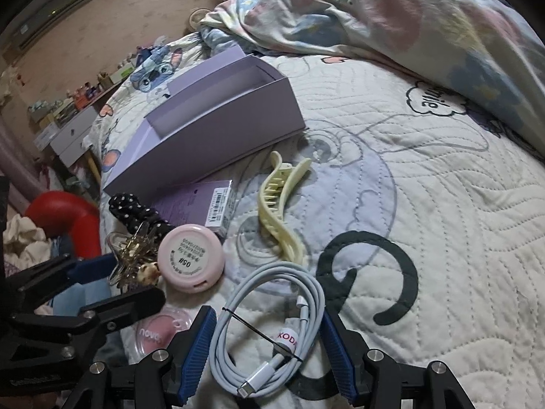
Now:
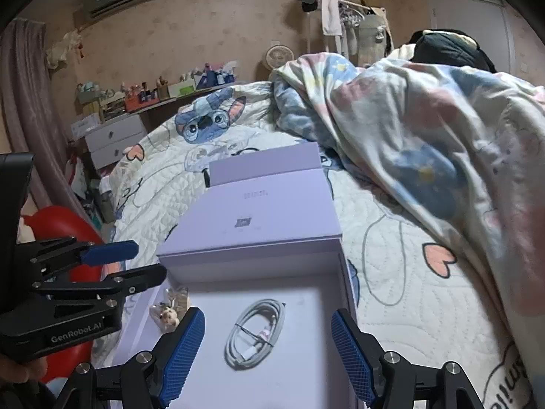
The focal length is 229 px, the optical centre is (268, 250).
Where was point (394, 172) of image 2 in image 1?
[293, 37]
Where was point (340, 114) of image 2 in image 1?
[252, 28]
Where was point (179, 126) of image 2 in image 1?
[134, 83]
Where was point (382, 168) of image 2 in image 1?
[285, 39]
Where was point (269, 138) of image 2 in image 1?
hidden
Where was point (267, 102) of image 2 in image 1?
[199, 46]
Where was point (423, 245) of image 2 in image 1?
[322, 59]
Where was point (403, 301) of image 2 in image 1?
[309, 73]
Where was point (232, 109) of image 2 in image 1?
[173, 59]
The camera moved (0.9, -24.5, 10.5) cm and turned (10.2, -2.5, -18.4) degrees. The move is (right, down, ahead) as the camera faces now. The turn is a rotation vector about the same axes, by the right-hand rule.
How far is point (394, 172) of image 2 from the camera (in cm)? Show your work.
Same point in image 1: (293, 37)
Lens distortion: too large to triangulate
Estimated depth ≈ 31.5 cm
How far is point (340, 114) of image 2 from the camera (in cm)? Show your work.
Same point in image 1: (252, 28)
Lens distortion: too large to triangulate
Estimated depth ≈ 43.1 cm
